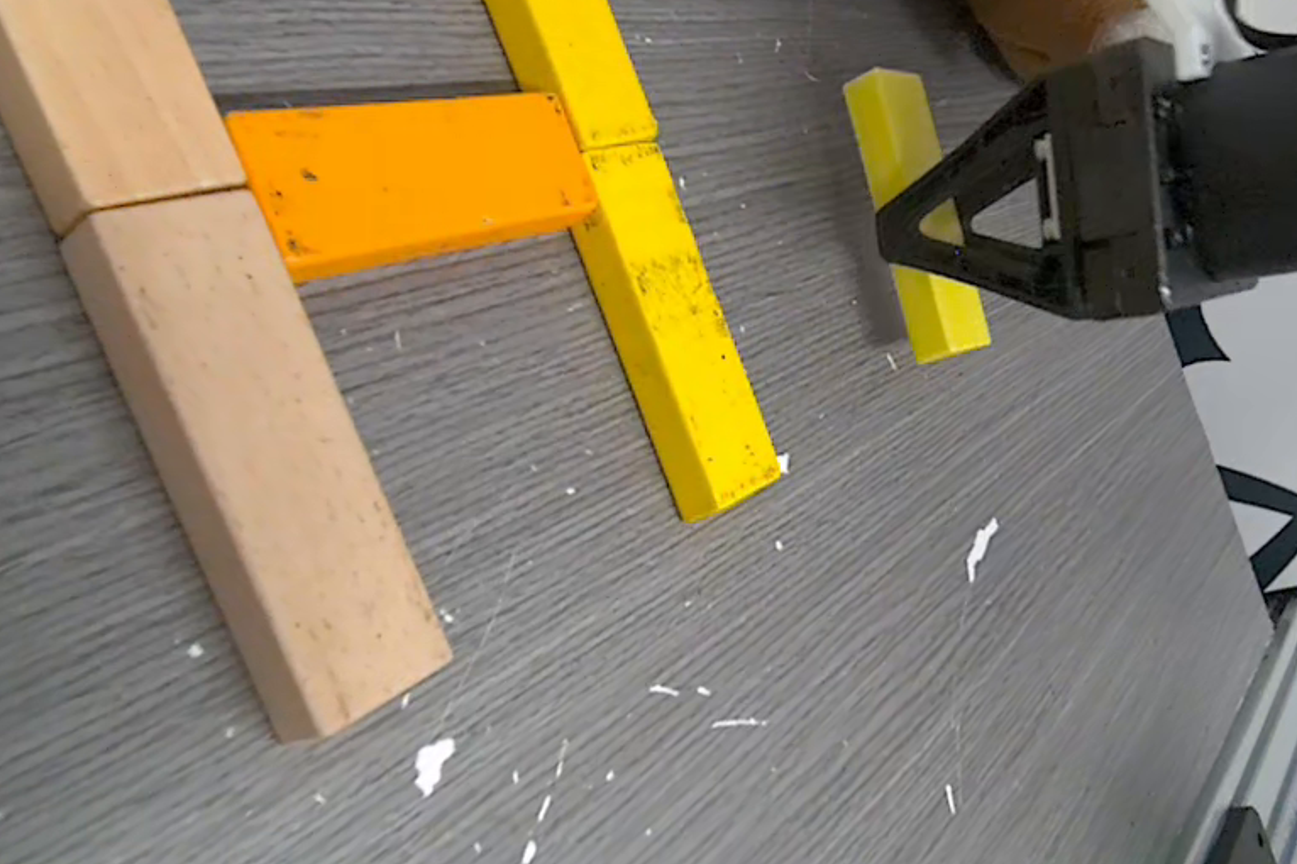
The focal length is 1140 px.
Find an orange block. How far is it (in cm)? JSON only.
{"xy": [432, 178], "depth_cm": 24.2}
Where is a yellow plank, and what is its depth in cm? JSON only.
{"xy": [894, 122], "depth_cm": 39.1}
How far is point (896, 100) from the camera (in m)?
0.398
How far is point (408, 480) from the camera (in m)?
0.236
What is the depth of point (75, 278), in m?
0.192
